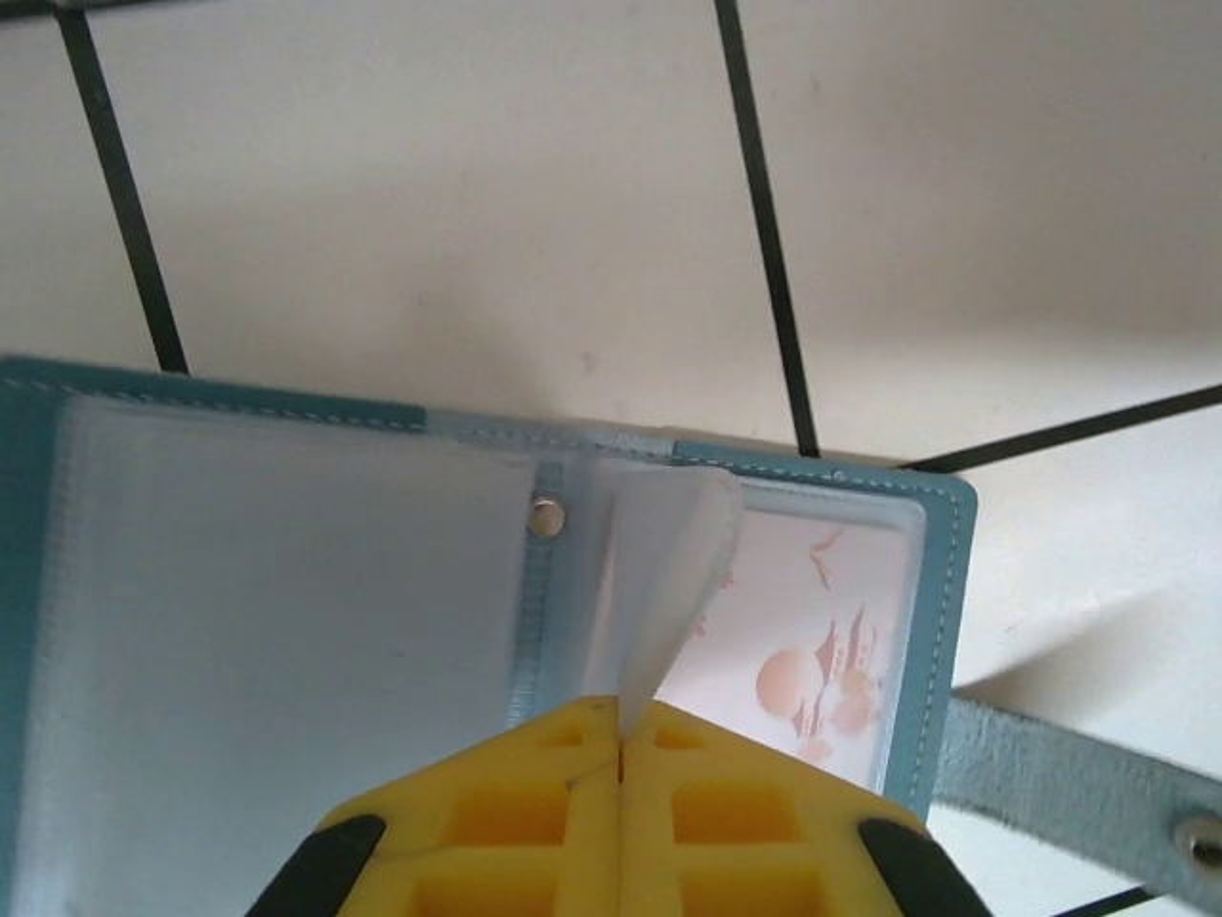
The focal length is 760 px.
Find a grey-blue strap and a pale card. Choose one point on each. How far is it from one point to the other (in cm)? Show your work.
Grey-blue strap: at (1070, 774), depth ~ 14.0 cm
Pale card: at (812, 640), depth ~ 13.6 cm
Difference across the image ~ 5.7 cm
Depth difference = 14.0 - 13.6 = 0.4 cm
Total distance = sqrt(difference across the image**2 + depth difference**2) = sqrt(5.7**2 + 0.4**2) = 5.7 cm
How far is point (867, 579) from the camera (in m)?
0.137
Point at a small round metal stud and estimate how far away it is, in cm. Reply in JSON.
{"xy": [548, 518], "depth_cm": 12.6}
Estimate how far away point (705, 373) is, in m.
0.131
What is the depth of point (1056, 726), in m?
0.143
